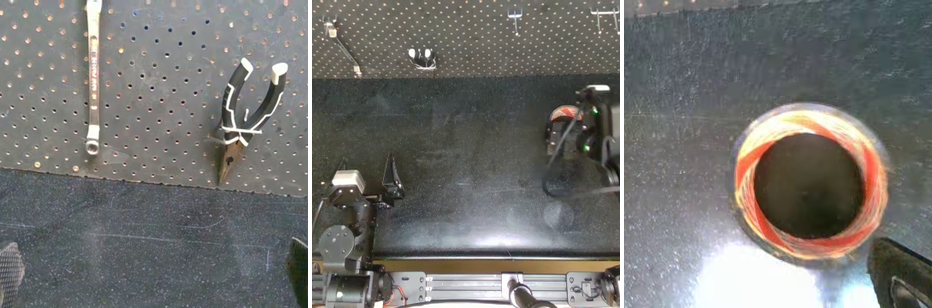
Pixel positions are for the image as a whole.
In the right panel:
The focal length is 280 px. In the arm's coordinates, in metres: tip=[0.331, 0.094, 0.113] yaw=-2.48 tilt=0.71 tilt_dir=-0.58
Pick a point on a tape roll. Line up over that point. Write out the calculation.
Tape roll: pixel (877, 183)
Where the gripper would land: (778, 225)
Gap right in the picture ≈ 0.058 m
Gap up in the picture ≈ 0.026 m
Picture right, in the arm's axes = (cos(yaw), sin(yaw)) = (cos(-2.48), sin(-2.48)) = (-0.789, -0.614)
Picture up, in the arm's axes = (-sin(yaw), cos(yaw)) = (0.614, -0.789)
Move = gap right × picture right + gap up × picture up = 0.058 × (-0.789, -0.614) + 0.026 × (0.614, -0.789) = (-0.030, -0.056) m
New position = tip + move = (0.331, 0.094) + (-0.030, -0.056) = (0.301, 0.038) m
Length of the move = √((-0.030)² + (-0.056)²) = 0.064 m
Lined up before the move (within 0.02 m)? 0.064 ≥ 0.02, so no
